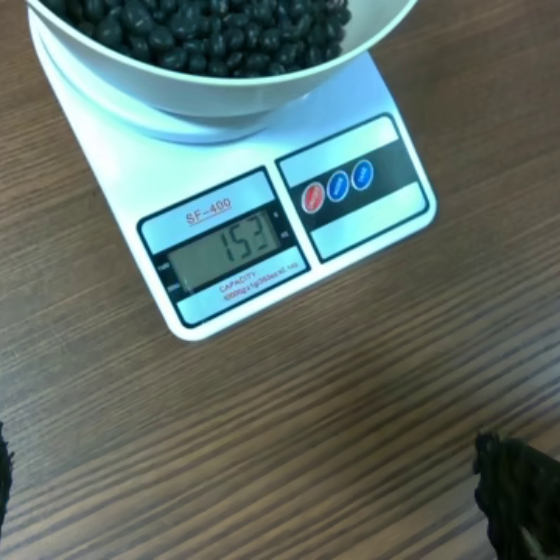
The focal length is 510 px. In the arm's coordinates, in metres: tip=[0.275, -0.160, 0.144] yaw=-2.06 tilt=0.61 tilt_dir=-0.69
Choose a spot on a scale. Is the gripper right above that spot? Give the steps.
Scale: pixel (380, 218)
Where the gripper would land: (207, 392)
Error right in the picture ~ 0.084 m
Error up in the picture ~ 0.089 m
Picture right, in the arm's axes = (cos(yaw), sin(yaw)) = (cos(-2.06), sin(-2.06)) = (-0.470, -0.883)
Picture up, in the arm's axes = (-sin(yaw), cos(yaw)) = (0.883, -0.470)
Move = error right * picture right + error up * picture up = 0.084 * (-0.470, -0.883) + 0.089 * (0.883, -0.470) = (0.039, -0.116) m
Target = tip + move = (0.275, -0.160) + (0.039, -0.116) = (0.314, -0.276) m
Length of the move = sqrt(0.039**2 + (-0.116)**2) = 0.122 m
Lined up (within 0.02 m)? 0.122 >= 0.02, so no
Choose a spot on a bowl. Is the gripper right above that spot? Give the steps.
Bowl: pixel (145, 94)
Where the gripper would land: (207, 392)
Error right in the picture ~ -0.030 m
Error up in the picture ~ 0.111 m
Picture right, in the arm's axes = (cos(yaw), sin(yaw)) = (cos(-2.06), sin(-2.06)) = (-0.470, -0.883)
Picture up, in the arm's axes = (-sin(yaw), cos(yaw)) = (0.883, -0.470)
Move = error right * picture right + error up * picture up = -0.030 * (-0.470, -0.883) + 0.111 * (0.883, -0.470) = (0.112, -0.026) m
Target = tip + move = (0.275, -0.160) + (0.112, -0.026) = (0.387, -0.186) m
Length of the move = sqrt(0.112**2 + (-0.026)**2) = 0.115 m
Lined up (within 0.02 m)? 0.115 >= 0.02, so no
